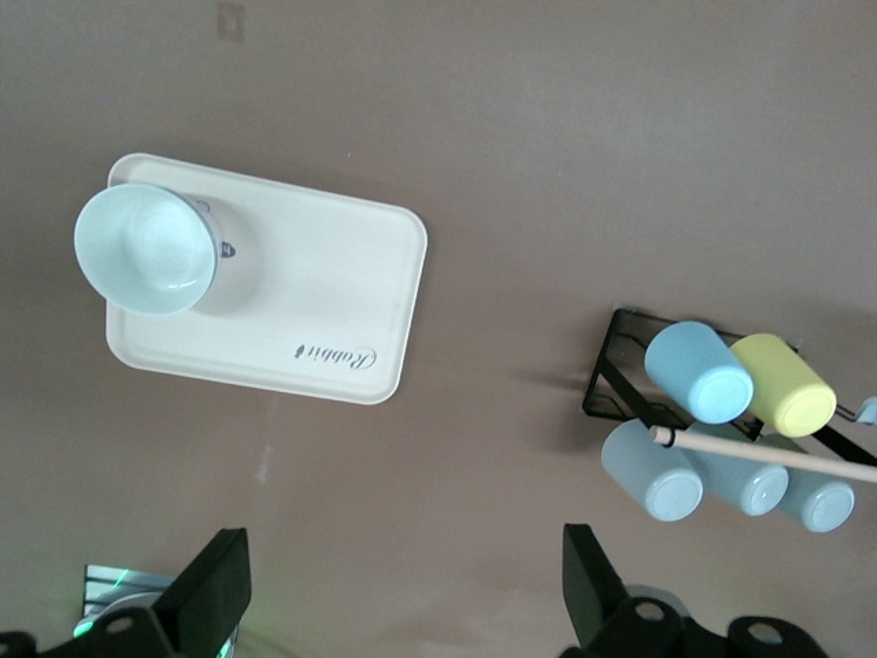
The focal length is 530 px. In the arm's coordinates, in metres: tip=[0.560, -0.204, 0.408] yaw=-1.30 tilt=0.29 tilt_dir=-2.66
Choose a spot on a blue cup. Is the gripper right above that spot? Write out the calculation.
Blue cup: at (689, 362)
Where the gripper would land: (405, 250)
Error right in the picture ~ 0.246 m
Error up in the picture ~ -0.081 m
Picture right, in the arm's axes = (cos(yaw), sin(yaw)) = (cos(-1.30), sin(-1.30)) = (0.267, -0.964)
Picture up, in the arm's axes = (-sin(yaw), cos(yaw)) = (0.964, 0.267)
Move = error right * picture right + error up * picture up = 0.246 * (0.267, -0.964) + (-0.081) * (0.964, 0.267) = (-0.012, -0.259) m
Target = tip + move = (0.560, -0.204) + (-0.012, -0.259) = (0.548, -0.463) m
Distance to move = sqrt((-0.012)**2 + (-0.259)**2) = 0.259 m
Lined up (within 0.02 m)? 0.259 >= 0.02, so no
